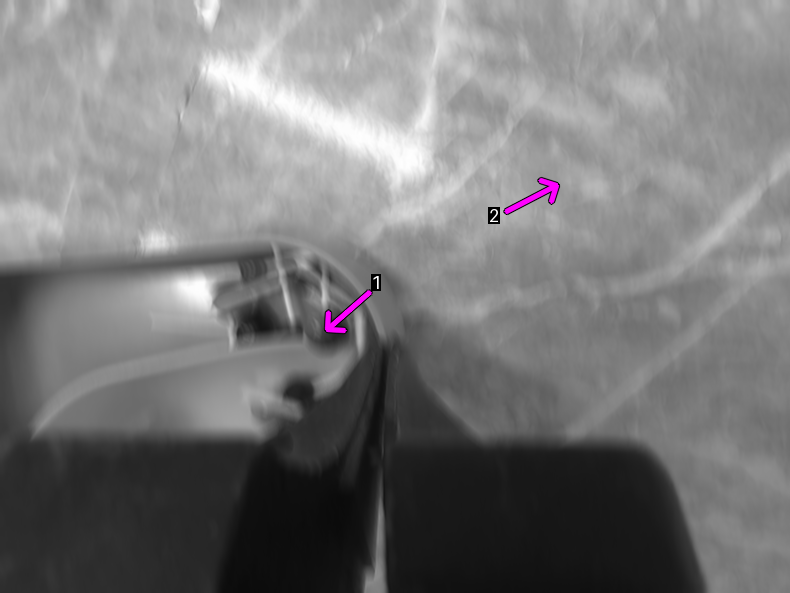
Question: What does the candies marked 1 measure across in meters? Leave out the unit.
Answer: 0.015

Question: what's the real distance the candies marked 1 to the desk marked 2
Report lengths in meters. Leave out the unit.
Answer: 0.094

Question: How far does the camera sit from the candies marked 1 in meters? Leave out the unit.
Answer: 0.166

